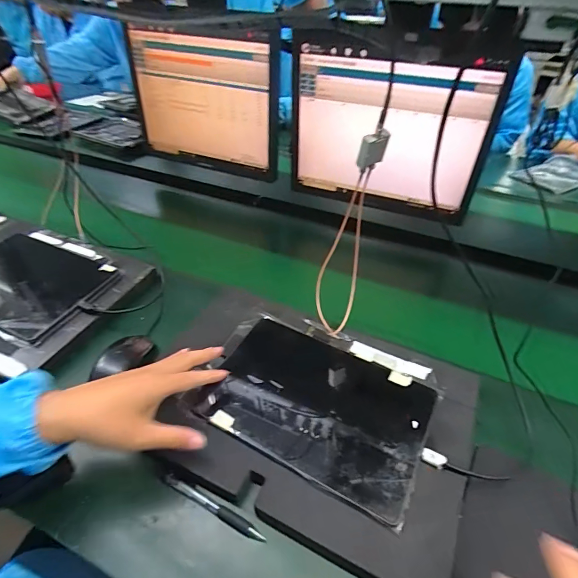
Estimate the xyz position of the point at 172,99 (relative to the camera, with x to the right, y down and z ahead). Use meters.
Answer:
(-0.253, -0.413, 0.823)

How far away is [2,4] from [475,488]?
2.223 meters

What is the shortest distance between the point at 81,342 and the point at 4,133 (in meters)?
1.011

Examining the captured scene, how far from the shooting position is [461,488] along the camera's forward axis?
387 mm

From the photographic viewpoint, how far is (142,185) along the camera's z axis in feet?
3.072

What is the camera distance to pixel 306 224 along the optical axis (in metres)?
0.851

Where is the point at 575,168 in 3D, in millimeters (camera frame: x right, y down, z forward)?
(758, -320, 999)

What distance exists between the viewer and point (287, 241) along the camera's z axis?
2.861 ft

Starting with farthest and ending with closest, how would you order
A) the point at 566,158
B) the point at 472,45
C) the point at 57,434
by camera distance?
the point at 566,158 > the point at 472,45 > the point at 57,434

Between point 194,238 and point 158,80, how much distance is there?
347 millimetres

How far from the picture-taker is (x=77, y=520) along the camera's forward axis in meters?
0.380

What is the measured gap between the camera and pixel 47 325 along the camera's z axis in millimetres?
519

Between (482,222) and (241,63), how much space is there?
0.660 m

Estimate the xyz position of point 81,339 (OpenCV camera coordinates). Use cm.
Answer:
(-29.2, 7.1, 53.1)

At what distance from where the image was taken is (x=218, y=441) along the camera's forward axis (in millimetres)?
414

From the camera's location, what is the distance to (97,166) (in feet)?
3.371

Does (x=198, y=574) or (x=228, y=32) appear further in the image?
(x=228, y=32)

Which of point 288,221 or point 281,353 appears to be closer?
point 281,353

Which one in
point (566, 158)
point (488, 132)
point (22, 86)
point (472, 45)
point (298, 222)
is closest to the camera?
point (472, 45)

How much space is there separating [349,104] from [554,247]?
648 mm

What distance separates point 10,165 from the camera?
3.416 feet

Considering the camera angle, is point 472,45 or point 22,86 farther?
point 22,86

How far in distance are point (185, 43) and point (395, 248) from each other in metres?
0.570
